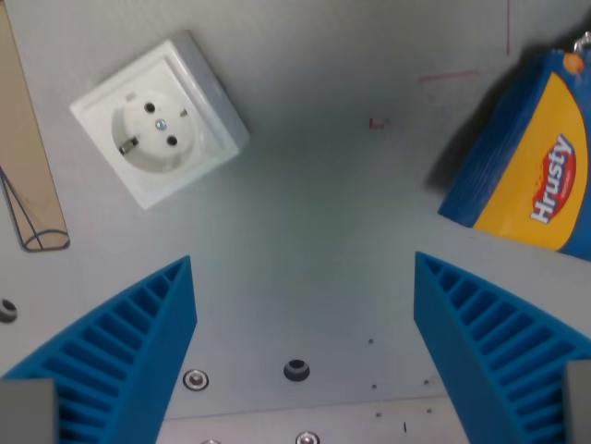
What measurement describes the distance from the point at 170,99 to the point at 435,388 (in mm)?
263

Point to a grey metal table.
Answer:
(314, 268)

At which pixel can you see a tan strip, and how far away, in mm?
(28, 156), 330 mm

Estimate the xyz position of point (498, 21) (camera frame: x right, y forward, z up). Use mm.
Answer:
(107, 301, 110)

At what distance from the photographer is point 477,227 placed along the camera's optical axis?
0.308m

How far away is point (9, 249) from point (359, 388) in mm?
248

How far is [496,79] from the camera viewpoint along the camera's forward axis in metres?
0.312

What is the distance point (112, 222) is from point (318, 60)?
158mm

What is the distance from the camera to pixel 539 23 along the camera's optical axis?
0.301 m

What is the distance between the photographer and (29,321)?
1.228 ft

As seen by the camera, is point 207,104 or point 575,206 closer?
point 207,104

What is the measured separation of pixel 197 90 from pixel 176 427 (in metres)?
0.253

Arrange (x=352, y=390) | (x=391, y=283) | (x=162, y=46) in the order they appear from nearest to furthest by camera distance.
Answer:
(x=162, y=46), (x=391, y=283), (x=352, y=390)

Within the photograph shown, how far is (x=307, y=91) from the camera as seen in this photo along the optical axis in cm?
31.5

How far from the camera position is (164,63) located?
262mm

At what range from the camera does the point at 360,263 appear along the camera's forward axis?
1.168 ft

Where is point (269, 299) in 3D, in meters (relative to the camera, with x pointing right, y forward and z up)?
(-0.019, 0.366, -0.047)

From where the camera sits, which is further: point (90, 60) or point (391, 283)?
point (391, 283)

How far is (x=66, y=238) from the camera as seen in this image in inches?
13.80
